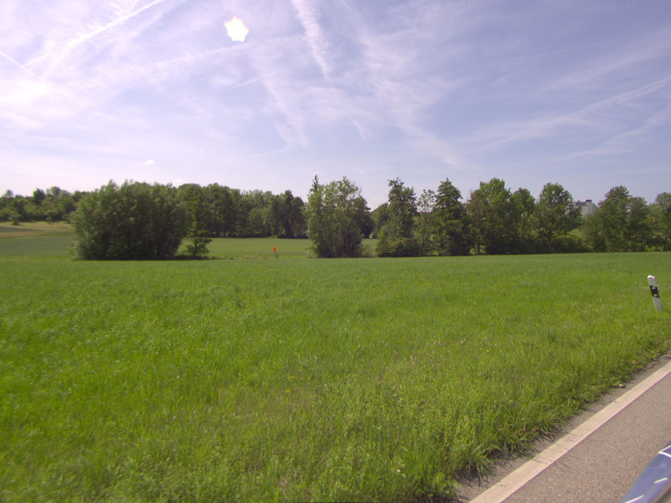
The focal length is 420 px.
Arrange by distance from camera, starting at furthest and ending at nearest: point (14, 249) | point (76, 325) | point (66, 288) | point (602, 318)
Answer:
point (14, 249) > point (66, 288) > point (602, 318) > point (76, 325)

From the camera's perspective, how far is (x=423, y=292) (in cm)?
1268

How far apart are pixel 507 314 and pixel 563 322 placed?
119 centimetres

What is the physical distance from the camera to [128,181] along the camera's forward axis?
2276 inches

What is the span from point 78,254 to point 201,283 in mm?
46931

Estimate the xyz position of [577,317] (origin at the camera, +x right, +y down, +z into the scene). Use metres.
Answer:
(5.22, 1.38, 8.94)

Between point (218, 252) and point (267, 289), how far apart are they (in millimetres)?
65447

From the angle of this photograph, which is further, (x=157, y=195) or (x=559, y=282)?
(x=157, y=195)

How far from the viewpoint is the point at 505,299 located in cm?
1153

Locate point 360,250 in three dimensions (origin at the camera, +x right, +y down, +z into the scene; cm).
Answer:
(485, -17, 7908)

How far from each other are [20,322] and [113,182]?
55401 mm

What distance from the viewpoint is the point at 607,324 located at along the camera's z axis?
24.5 ft

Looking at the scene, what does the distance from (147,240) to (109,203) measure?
21.5ft

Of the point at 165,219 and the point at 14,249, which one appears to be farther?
the point at 14,249

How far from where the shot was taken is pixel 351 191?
241 feet

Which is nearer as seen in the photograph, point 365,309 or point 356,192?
point 365,309

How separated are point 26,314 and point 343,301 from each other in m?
6.90

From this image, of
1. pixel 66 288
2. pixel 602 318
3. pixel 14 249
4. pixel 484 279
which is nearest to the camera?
pixel 602 318

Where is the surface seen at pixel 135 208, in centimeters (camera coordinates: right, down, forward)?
(-2762, -577, 5763)

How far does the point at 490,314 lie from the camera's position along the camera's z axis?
9323mm

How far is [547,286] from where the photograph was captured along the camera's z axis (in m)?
15.0

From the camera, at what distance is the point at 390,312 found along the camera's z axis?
9.15 m

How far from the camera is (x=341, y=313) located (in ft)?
28.1
